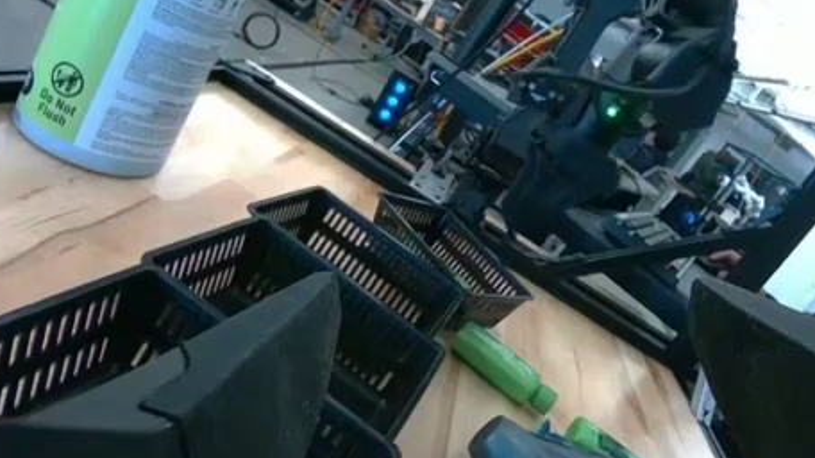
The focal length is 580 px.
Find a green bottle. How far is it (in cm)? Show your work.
Location: (478, 346)
Edges: (458, 331), (550, 408)
Span in the image = √((550 − 458)² + (408 − 331)²) = 120 px
Actual span ≈ 10.4 cm
Distance from the camera = focal length × actual span ÷ span in the image = 580 × 10.4 ÷ 120 = 50.3 cm
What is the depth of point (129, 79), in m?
0.404
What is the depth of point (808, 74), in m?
4.318
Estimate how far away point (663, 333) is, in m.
0.864
